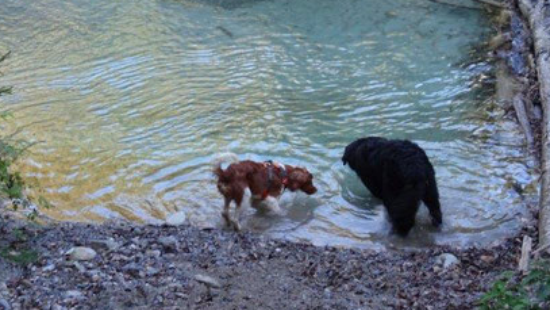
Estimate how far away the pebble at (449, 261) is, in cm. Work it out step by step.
Edge pixels: (437, 260), (459, 260)
Real span ≈ 20.0 cm
Apparent span = 459 - 437 = 22 px
Focal length ≈ 770 px
Distance = focal length × real span / apparent span = 770 × 20.0 / 22 = 700.0 cm
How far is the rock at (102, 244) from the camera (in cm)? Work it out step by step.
Edge pixels: (89, 242), (118, 245)
Real span ≈ 25.7 cm
Apparent span = √((118 - 89)² + (245 - 242)²) = 29 px
Distance = focal length × real span / apparent span = 770 × 25.7 / 29 = 682.4 cm
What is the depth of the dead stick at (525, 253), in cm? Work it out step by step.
Edge pixels: (528, 235), (522, 271)
Real span ≈ 32.4 cm
Apparent span = √((528 - 522)² + (271 - 235)²) = 36 px
Distance = focal length × real span / apparent span = 770 × 32.4 / 36 = 693.0 cm
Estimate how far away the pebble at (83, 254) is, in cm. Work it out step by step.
Edge pixels: (66, 254), (96, 254)
Real span ≈ 25.6 cm
Apparent span = 96 - 66 = 30 px
Distance = focal length × real span / apparent span = 770 × 25.6 / 30 = 657.1 cm
